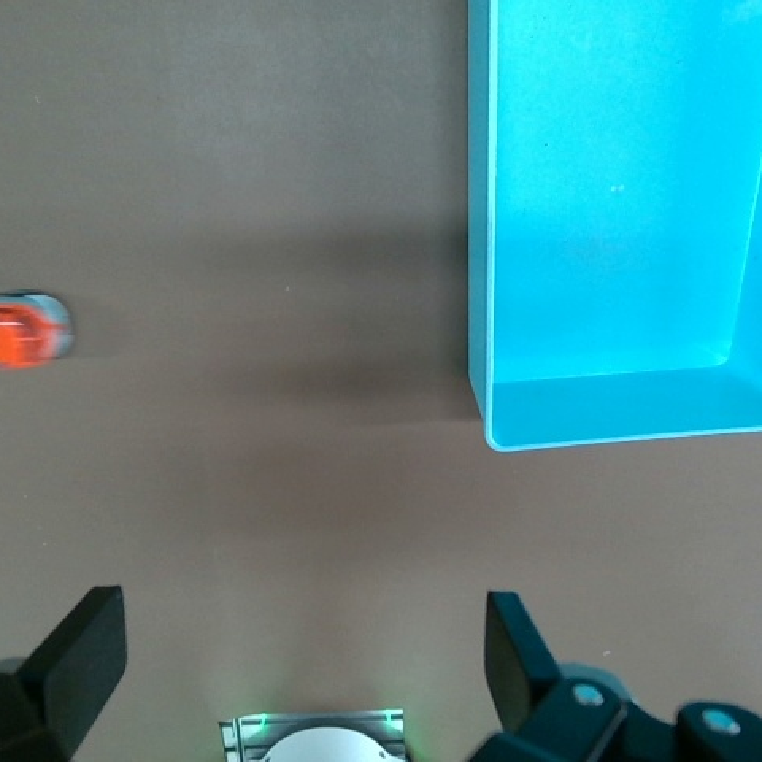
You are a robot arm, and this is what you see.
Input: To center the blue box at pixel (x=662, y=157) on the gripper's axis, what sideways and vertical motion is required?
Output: 24.4 cm right, then 19.2 cm up.
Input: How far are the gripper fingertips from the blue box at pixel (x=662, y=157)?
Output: 43.9 cm.
